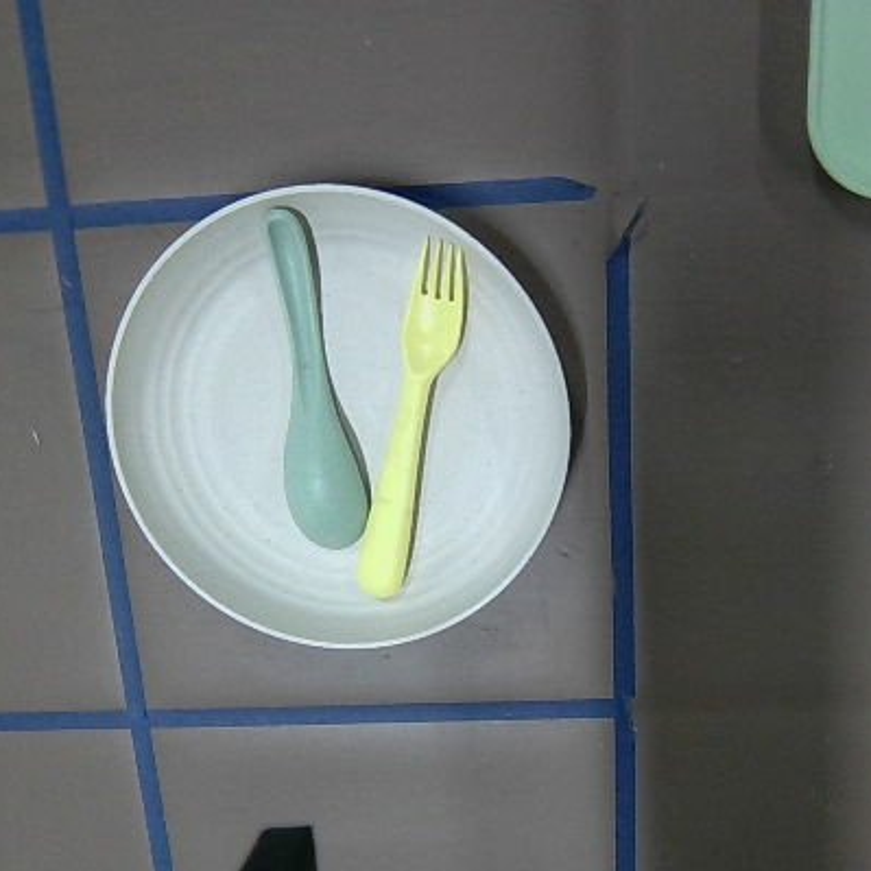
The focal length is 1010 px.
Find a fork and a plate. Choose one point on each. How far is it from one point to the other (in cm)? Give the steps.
Fork: pixel (435, 317), depth ≈ 43.4 cm
Plate: pixel (201, 348), depth ≈ 44.9 cm
Difference in the image plane ≈ 10.5 cm
Depth difference = 44.9 - 43.4 = 1.5 cm
Total distance = √(difference in the image plane² + depth difference²) = √(10.5² + 1.5²) = 10.6 cm
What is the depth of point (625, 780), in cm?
49.6
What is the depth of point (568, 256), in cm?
43.5
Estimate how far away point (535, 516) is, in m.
0.45
